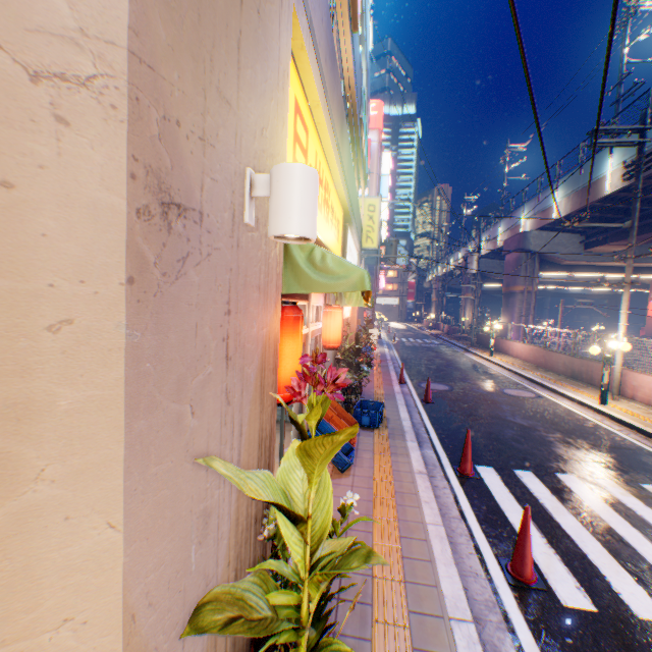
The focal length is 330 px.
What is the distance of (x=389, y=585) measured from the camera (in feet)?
11.2

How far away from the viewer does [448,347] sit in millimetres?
27422

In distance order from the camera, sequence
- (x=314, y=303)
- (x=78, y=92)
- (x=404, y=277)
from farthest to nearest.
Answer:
(x=404, y=277), (x=314, y=303), (x=78, y=92)

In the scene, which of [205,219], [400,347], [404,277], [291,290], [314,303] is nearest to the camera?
[205,219]

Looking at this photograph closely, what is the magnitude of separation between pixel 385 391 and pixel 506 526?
21.5 ft

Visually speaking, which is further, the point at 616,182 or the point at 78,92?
the point at 616,182

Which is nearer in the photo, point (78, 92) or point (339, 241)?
point (78, 92)

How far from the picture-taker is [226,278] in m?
1.79

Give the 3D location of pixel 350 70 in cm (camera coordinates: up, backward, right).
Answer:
(598, -764, 58)

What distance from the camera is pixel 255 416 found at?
2.37 metres

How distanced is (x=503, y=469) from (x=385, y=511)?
10.9 feet

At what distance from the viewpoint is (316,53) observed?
367 centimetres

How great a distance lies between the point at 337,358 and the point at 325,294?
2775 mm

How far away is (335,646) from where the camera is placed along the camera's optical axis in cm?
181

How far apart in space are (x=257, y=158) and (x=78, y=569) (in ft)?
7.20

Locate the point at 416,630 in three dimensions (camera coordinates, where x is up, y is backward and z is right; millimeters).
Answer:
(-2749, -2947, 815)

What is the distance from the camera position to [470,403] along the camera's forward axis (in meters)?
11.0

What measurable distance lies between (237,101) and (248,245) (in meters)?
0.77

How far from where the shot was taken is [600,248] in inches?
906

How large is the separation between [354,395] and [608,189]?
59.3 ft

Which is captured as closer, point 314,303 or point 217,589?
point 217,589

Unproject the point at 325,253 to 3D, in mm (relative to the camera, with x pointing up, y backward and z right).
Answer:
(641, -2869, -4)

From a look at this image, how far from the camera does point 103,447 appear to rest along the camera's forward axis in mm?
1071
